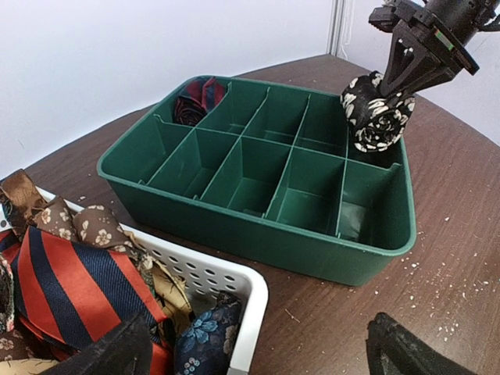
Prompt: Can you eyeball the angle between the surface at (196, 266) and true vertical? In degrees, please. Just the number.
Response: 4

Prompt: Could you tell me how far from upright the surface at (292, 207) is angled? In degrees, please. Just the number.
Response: 89

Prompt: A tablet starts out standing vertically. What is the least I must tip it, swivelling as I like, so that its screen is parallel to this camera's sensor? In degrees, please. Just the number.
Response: 46

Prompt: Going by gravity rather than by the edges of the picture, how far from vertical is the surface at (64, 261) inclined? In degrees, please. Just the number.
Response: 61

